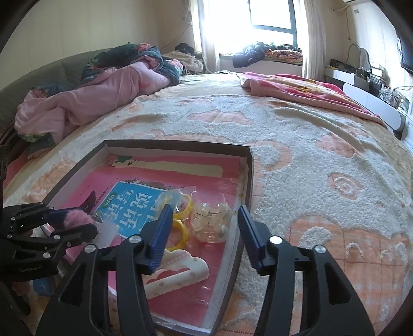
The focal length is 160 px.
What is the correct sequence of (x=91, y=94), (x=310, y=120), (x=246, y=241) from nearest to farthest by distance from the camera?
(x=246, y=241) → (x=310, y=120) → (x=91, y=94)

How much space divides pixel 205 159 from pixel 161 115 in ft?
0.931

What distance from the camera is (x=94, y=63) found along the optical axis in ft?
2.498

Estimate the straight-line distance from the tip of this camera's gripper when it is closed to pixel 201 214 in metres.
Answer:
0.020

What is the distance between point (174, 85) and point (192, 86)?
225mm

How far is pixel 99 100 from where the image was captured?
1.935ft

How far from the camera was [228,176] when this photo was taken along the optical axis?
227 millimetres

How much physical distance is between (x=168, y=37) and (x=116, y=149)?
287.0 centimetres

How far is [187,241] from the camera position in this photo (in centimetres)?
14.3

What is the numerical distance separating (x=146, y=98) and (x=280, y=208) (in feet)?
2.537

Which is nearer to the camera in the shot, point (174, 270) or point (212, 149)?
point (174, 270)

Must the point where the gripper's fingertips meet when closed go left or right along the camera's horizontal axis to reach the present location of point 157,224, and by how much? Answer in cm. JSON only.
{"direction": "left", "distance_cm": 3.1}

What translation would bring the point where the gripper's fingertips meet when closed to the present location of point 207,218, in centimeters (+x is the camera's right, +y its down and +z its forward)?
(0.1, 0.9, 1.4)

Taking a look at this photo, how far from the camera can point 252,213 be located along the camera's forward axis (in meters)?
0.174

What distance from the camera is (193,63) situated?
181.5 cm

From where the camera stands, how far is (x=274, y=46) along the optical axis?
188.5 centimetres

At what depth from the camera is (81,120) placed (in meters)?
0.567

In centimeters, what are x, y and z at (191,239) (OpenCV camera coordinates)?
(-1.3, 6.8, 14.5)

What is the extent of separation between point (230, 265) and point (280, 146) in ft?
0.775

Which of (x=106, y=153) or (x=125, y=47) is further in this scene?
(x=125, y=47)

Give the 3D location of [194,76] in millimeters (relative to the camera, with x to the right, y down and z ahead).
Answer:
(-100, -953, 1406)

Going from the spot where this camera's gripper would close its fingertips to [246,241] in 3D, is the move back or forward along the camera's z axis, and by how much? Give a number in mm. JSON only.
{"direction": "back", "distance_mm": 41}

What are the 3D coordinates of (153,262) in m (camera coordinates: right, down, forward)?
(-0.026, 0.047, 0.067)

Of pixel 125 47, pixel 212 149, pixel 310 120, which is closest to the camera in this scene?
pixel 212 149

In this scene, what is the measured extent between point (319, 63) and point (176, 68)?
7.482 feet

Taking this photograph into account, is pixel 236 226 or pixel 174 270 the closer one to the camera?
pixel 174 270

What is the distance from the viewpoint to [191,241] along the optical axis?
14.4 centimetres
